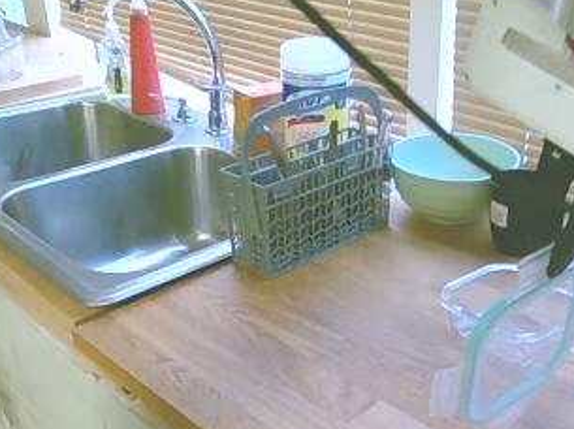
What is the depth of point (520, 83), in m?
0.45
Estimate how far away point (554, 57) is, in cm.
42.4
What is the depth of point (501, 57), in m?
0.45
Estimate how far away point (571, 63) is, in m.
0.42
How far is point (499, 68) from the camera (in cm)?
45.8
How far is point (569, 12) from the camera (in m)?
0.37
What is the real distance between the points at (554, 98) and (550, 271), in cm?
12.2
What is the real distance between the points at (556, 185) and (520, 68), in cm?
7.6
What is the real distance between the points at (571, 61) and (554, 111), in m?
0.03
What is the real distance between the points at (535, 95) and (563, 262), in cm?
11.4
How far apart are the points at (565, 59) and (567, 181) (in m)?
0.08
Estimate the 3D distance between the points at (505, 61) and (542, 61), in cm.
2.8
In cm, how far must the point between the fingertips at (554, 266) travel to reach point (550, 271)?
1.3
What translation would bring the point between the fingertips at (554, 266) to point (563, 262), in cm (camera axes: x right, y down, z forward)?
0.1, -0.2, -1.9
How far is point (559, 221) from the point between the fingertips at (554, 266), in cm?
4.3
